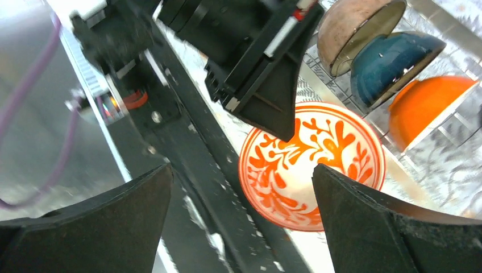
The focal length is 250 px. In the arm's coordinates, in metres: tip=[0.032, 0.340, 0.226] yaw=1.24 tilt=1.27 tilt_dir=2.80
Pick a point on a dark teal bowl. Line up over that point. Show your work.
Dark teal bowl: pixel (390, 61)
Spot straight below the gripper: (240, 191)
Gap right in the picture ≈ 0.182 m
Gap up in the picture ≈ 0.158 m
Picture right, in the arm's axes = (cos(yaw), sin(yaw)) = (cos(1.24), sin(1.24)) = (0.325, 0.946)
Picture up, in the arm's axes = (-sin(yaw), cos(yaw)) = (-0.946, 0.325)
Move = gap right × picture right + gap up × picture up = 0.182 × (0.325, 0.946) + 0.158 × (-0.946, 0.325) = (-0.090, 0.224) m
New position = tip + move = (0.032, 0.340) + (-0.090, 0.224) = (-0.058, 0.564) m
Length of the move = √((-0.090)² + 0.224²) = 0.241 m
Lined up before the move (within 0.02 m)? 0.241 ≥ 0.02, so no
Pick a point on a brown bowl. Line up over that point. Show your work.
Brown bowl: pixel (357, 20)
Spot straight below the gripper: (240, 191)
Gap right in the picture ≈ 0.143 m
Gap up in the picture ≈ 0.207 m
Picture right, in the arm's axes = (cos(yaw), sin(yaw)) = (cos(1.24), sin(1.24)) = (0.325, 0.946)
Picture up, in the arm's axes = (-sin(yaw), cos(yaw)) = (-0.946, 0.325)
Move = gap right × picture right + gap up × picture up = 0.143 × (0.325, 0.946) + 0.207 × (-0.946, 0.325) = (-0.149, 0.203) m
New position = tip + move = (0.032, 0.340) + (-0.149, 0.203) = (-0.117, 0.543) m
Length of the move = √((-0.149)² + 0.203²) = 0.252 m
Lined up before the move (within 0.02 m)? 0.252 ≥ 0.02, so no
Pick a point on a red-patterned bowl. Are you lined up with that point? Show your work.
Red-patterned bowl: pixel (335, 141)
Spot straight below the gripper: (240, 191)
Gap right in the picture ≈ 0.090 m
Gap up in the picture ≈ 0.046 m
Picture right, in the arm's axes = (cos(yaw), sin(yaw)) = (cos(1.24), sin(1.24)) = (0.325, 0.946)
Picture up, in the arm's axes = (-sin(yaw), cos(yaw)) = (-0.946, 0.325)
Move = gap right × picture right + gap up × picture up = 0.090 × (0.325, 0.946) + 0.046 × (-0.946, 0.325) = (-0.014, 0.100) m
New position = tip + move = (0.032, 0.340) + (-0.014, 0.100) = (0.018, 0.440) m
Length of the move = √((-0.014)² + 0.100²) = 0.101 m
Lined up (within 0.02 m)? 0.101 ≥ 0.02, so no
